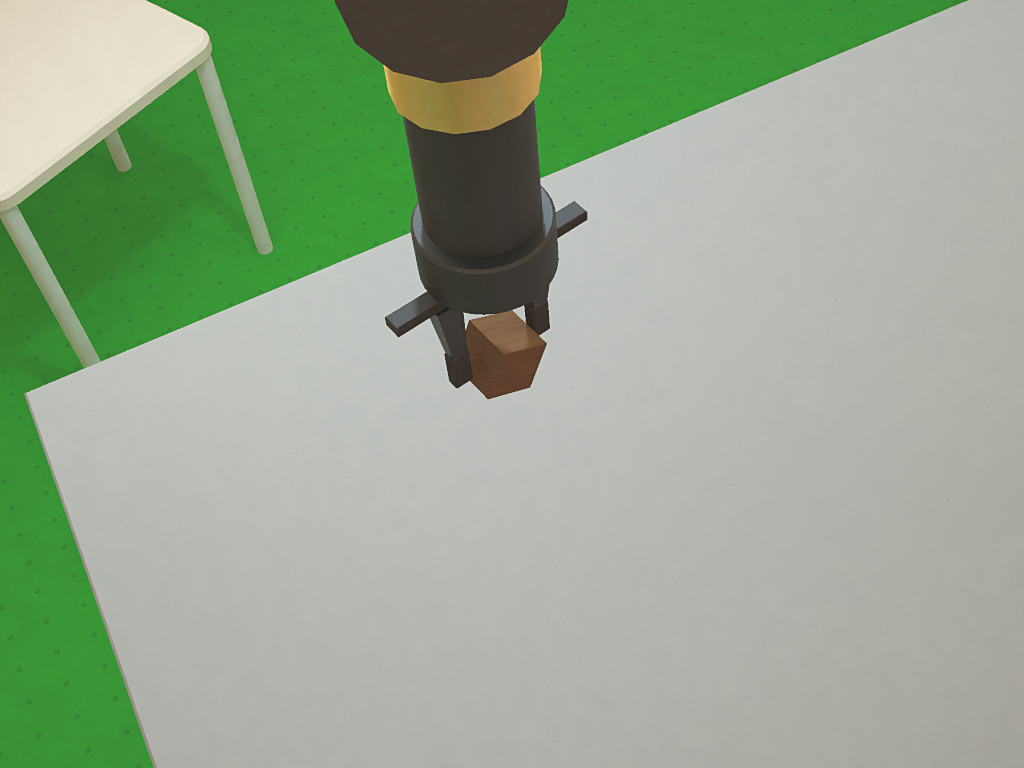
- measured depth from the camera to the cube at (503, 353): 583 mm
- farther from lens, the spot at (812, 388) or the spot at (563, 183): The spot at (563, 183)
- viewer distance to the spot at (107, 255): 2305 mm
